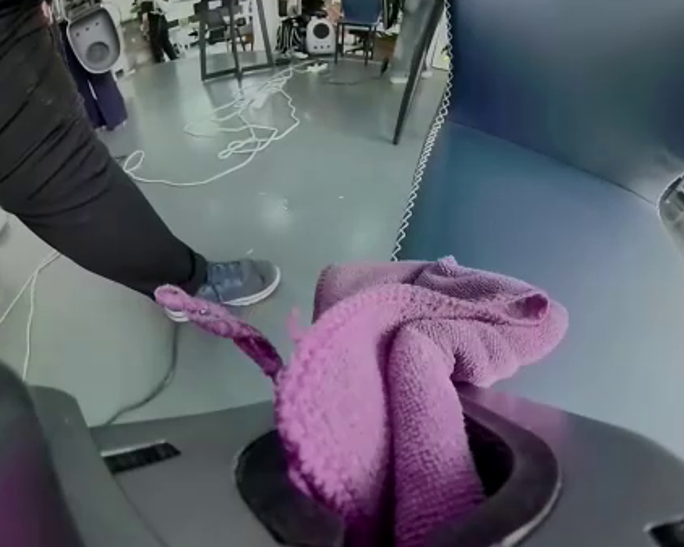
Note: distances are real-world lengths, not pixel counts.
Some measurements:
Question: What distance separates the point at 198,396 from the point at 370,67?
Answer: 2.824 m

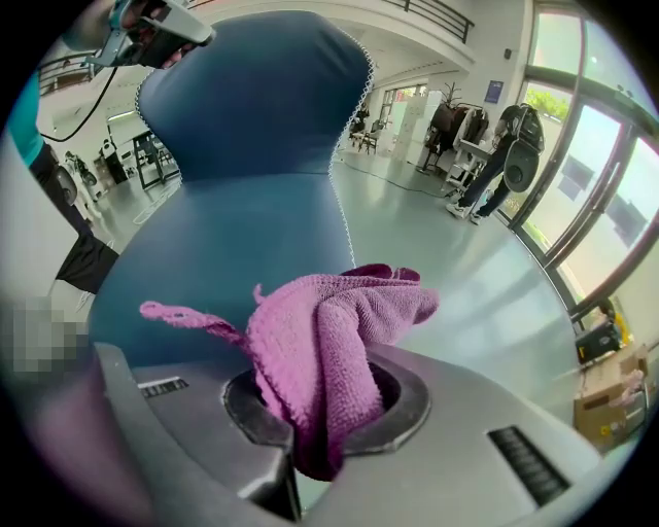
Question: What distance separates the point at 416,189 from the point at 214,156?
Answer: 1.996 m

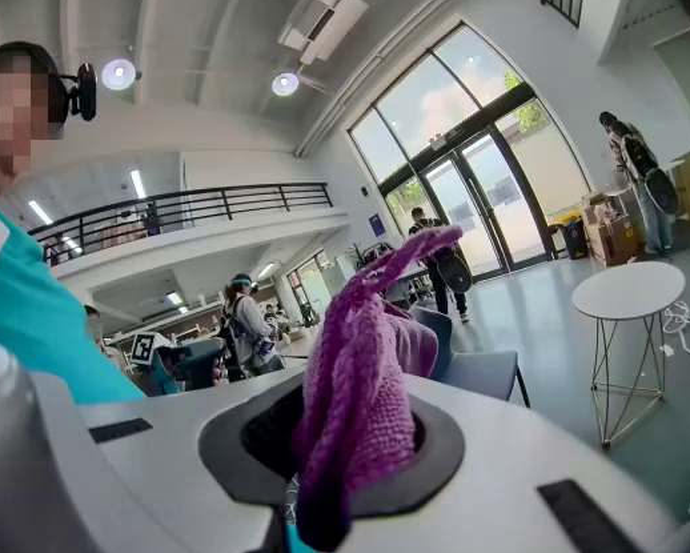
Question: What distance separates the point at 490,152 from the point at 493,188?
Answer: 0.623 m

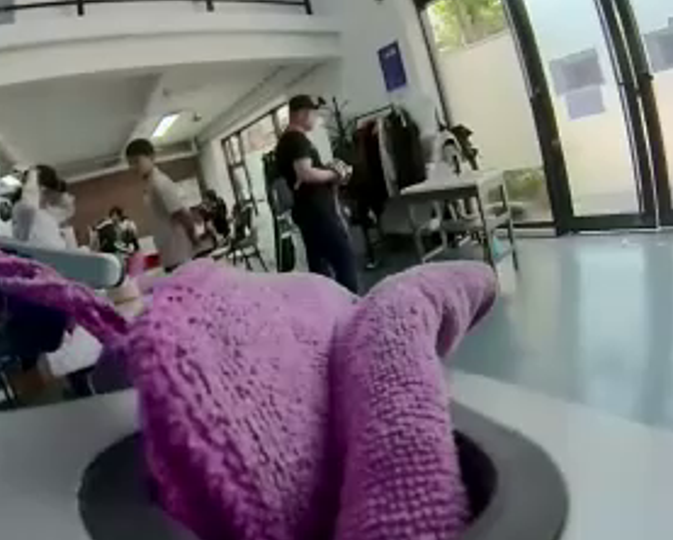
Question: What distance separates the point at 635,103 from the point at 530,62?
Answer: 0.933 m

